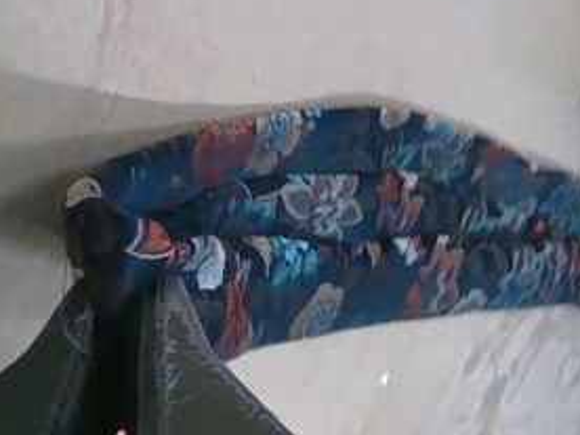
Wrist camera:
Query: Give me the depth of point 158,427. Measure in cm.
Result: 8.7 centimetres.
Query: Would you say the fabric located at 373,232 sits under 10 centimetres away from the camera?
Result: No.
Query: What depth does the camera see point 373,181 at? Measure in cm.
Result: 28.7 centimetres.
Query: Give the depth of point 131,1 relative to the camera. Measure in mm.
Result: 189 millimetres.
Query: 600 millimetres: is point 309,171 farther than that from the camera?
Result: No.
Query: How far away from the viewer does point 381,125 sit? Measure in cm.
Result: 28.2 centimetres.
